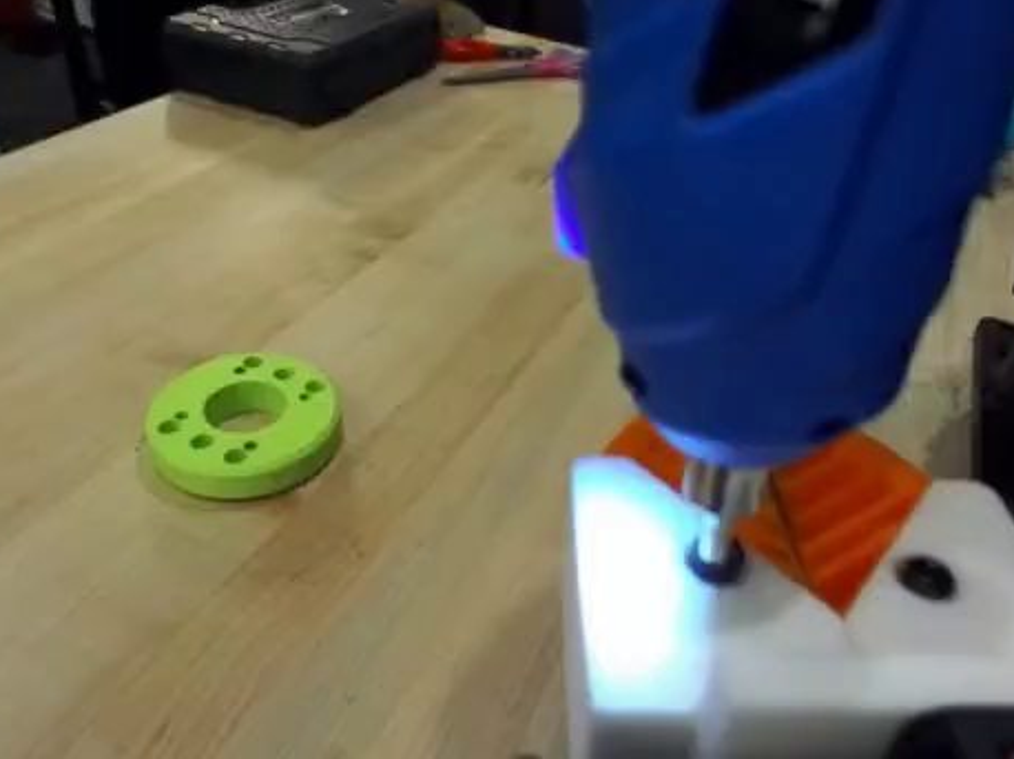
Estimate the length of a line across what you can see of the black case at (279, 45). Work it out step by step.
Physical size ≈ 23.7 cm
Endpoints: (166, 23), (422, 74)
Size in pixels = √((422 − 166)² + (74 − 23)²) = 261 px
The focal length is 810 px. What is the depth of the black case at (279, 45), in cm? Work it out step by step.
Distance from the camera = focal length × physical size / size in pixels = 810 × 23.7 / 261 = 73.6 cm
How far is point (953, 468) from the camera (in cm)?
43.5
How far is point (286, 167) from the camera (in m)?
0.643
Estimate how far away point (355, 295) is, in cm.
50.8
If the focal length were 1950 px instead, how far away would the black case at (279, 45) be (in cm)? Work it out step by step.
Distance from the camera = focal length × physical size / size in pixels = 1950 × 23.7 / 261 = 177.1 cm
